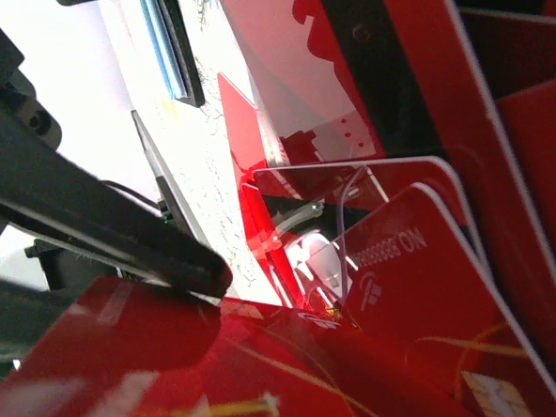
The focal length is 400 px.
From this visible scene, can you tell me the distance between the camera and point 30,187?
68mm

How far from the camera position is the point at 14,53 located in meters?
0.124

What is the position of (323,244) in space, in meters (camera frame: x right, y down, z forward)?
(0.009, 0.007, 0.082)

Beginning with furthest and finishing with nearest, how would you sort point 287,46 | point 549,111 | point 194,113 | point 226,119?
1. point 194,113
2. point 226,119
3. point 287,46
4. point 549,111

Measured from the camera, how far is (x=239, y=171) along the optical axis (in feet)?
0.499

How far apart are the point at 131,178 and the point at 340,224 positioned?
73.5cm

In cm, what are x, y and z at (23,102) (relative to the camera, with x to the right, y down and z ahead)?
(-7.1, -3.0, 11.8)

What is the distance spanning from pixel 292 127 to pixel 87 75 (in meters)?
0.658

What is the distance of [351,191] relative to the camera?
0.062 m

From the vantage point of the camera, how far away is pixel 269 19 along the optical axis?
6.7 cm

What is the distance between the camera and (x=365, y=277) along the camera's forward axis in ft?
0.225

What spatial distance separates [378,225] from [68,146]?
72.1 cm

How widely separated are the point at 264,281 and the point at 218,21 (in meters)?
0.110

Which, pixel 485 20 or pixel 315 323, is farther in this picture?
pixel 315 323

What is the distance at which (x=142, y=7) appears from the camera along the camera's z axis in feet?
0.549

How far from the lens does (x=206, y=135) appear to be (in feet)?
0.631

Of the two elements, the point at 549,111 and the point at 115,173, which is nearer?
the point at 549,111

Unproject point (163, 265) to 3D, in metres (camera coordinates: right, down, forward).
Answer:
(-0.020, 0.010, 0.074)

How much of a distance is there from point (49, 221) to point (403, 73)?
62 millimetres

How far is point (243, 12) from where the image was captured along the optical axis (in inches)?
2.98

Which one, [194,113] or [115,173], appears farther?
[115,173]

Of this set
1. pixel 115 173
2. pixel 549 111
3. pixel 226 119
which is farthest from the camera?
pixel 115 173

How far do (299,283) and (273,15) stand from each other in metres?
0.069
